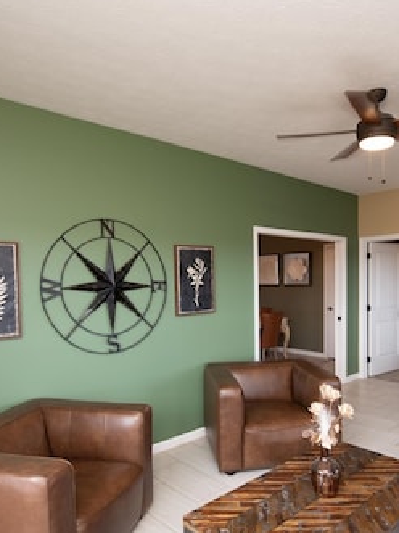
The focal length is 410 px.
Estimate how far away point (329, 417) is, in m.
1.96
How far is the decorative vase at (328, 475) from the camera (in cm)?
192.4
